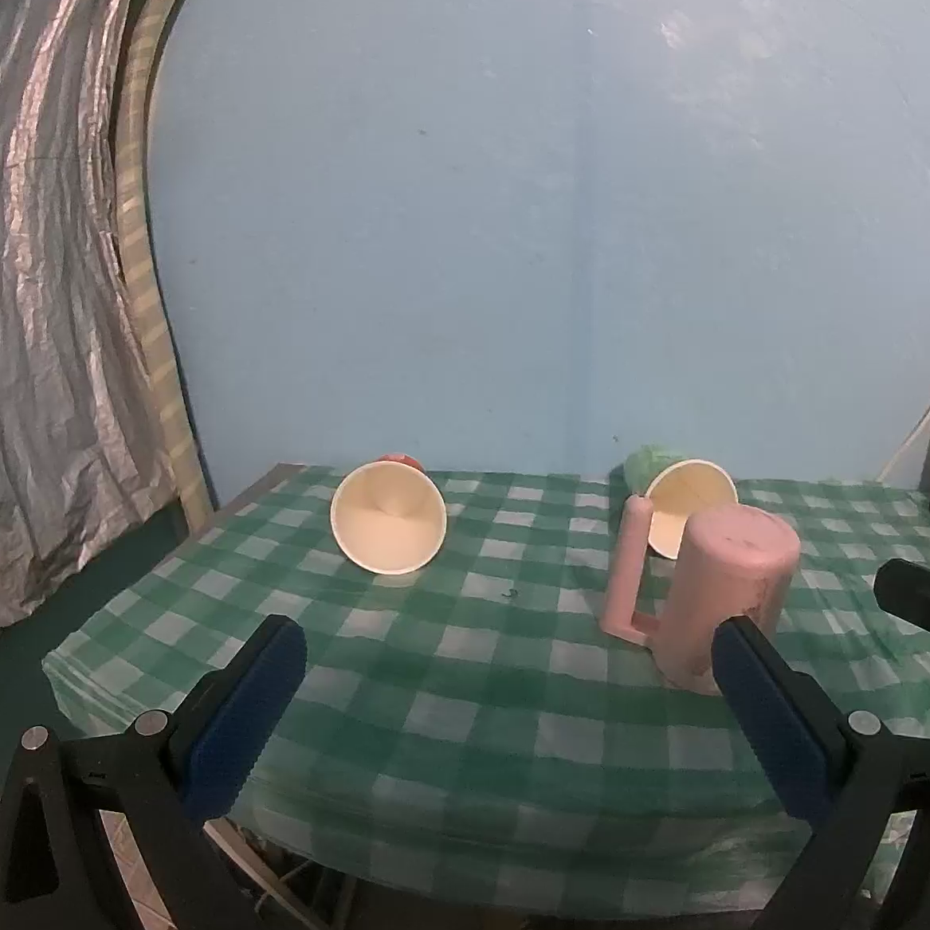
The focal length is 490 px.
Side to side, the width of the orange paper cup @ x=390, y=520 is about 9.0 centimetres.
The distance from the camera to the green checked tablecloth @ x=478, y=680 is 26.6 centimetres.
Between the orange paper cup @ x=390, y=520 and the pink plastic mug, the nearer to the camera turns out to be the pink plastic mug.
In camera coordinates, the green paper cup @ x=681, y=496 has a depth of 42.2 centimetres.
